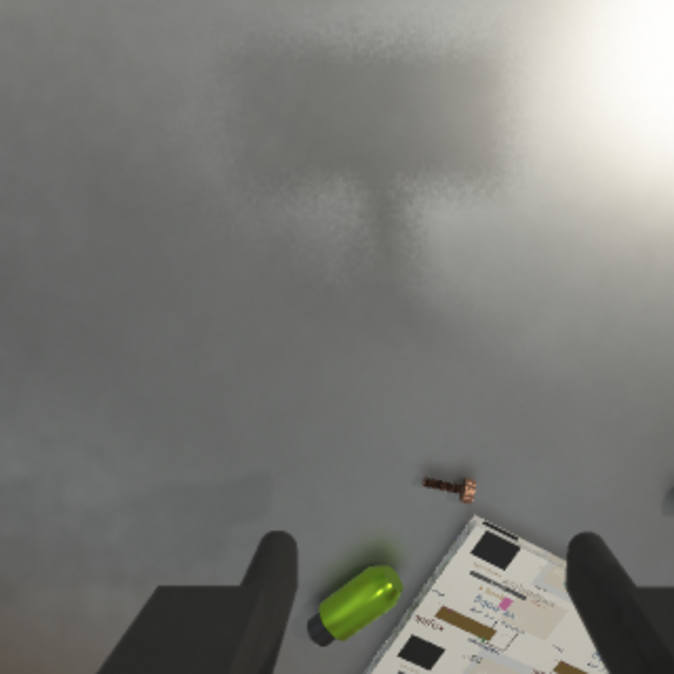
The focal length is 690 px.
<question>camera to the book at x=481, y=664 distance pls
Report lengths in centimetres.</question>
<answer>34.1 centimetres</answer>
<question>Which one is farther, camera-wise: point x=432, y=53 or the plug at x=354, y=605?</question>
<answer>The plug at x=354, y=605</answer>
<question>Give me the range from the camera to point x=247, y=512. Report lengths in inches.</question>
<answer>13.3 inches</answer>
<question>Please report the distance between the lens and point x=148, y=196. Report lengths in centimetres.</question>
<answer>29.9 centimetres</answer>
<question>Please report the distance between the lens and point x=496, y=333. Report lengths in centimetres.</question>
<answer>30.1 centimetres</answer>
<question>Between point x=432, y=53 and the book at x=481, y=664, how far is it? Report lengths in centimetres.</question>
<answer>29.2 centimetres</answer>
